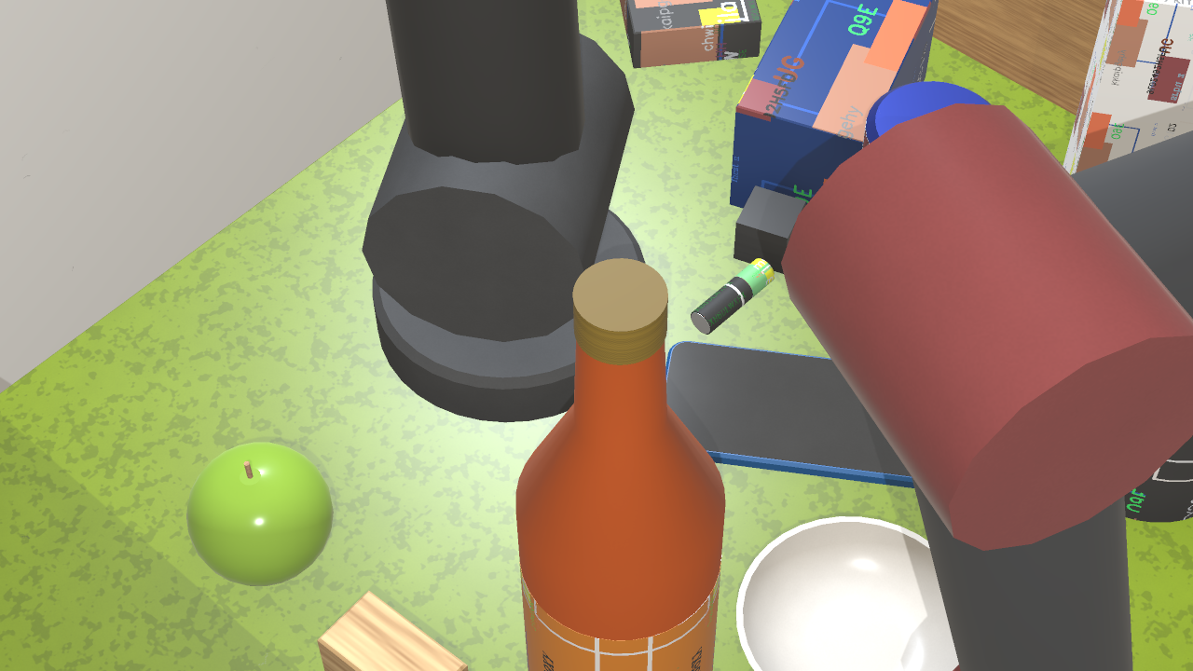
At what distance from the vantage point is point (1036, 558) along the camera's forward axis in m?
0.432

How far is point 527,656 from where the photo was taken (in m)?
0.759

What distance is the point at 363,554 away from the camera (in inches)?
35.03

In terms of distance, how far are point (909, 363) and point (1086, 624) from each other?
5.36 inches

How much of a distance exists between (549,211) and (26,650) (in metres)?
0.311

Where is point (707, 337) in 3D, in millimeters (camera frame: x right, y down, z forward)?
(57, 1, 969)

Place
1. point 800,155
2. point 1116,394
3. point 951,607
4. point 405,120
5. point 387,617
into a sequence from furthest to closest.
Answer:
point 800,155
point 405,120
point 387,617
point 951,607
point 1116,394

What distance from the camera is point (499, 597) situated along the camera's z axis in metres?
0.874

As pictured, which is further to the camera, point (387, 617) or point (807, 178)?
point (807, 178)

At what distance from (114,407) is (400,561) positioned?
17.4cm

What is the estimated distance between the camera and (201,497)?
846mm

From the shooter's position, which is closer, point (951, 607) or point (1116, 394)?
point (1116, 394)

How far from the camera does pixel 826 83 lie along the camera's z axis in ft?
3.205

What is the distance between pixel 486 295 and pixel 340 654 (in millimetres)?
177

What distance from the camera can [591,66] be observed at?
88.6 cm

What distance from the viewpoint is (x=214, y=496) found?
2.763ft

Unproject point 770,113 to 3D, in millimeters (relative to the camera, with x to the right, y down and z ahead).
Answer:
(88, -113, 964)
